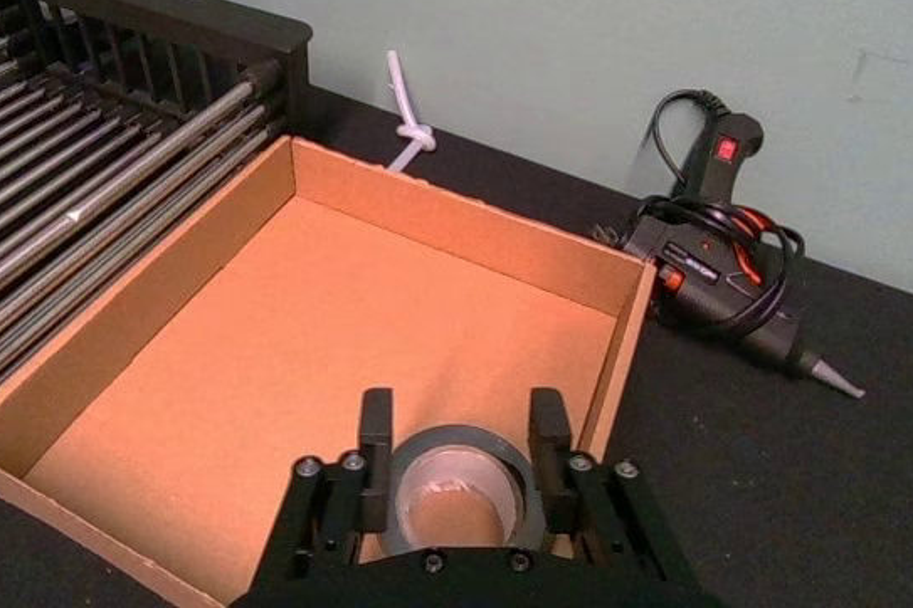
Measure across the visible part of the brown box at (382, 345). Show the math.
Real size ≈ 21.0 cm
Opposite edges: (128, 572), (524, 220)
Size in the image = √((524 − 128)² + (572 − 220)²) = 530 px
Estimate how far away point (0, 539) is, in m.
0.232
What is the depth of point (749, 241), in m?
0.311
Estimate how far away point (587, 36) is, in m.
0.364
